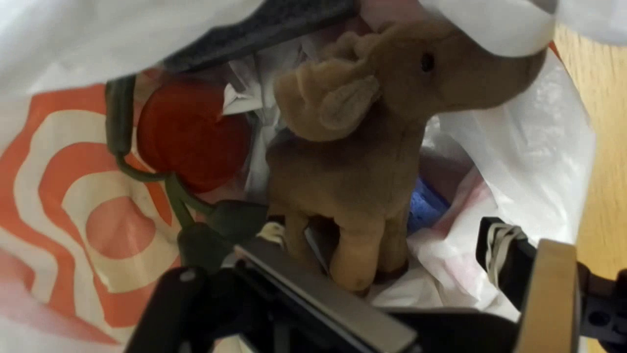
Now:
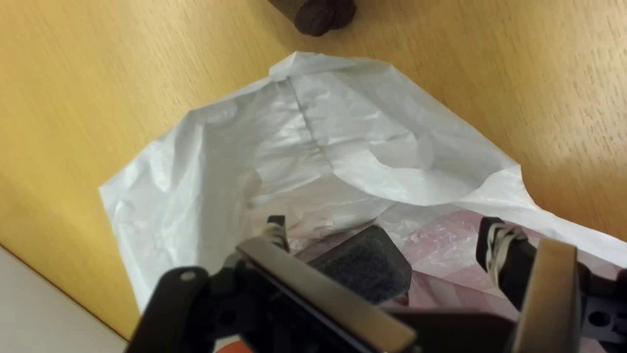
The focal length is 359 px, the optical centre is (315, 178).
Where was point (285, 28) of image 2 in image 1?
out of view
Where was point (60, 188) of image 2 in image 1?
out of view
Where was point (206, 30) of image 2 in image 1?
out of view
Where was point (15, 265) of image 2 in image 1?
out of view
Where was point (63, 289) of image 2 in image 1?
out of view
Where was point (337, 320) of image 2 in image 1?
on the gripper
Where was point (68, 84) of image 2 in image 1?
out of view
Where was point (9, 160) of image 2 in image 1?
out of view
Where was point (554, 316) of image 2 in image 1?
on the gripper
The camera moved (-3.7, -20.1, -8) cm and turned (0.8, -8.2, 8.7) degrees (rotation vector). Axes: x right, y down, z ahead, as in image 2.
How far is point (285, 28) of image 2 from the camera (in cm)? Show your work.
Same point in image 1: out of view, so can't triangulate
Depth ≈ 29.4 cm
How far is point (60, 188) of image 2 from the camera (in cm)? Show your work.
Same point in image 1: out of view, so can't triangulate
Depth ≈ 43.0 cm
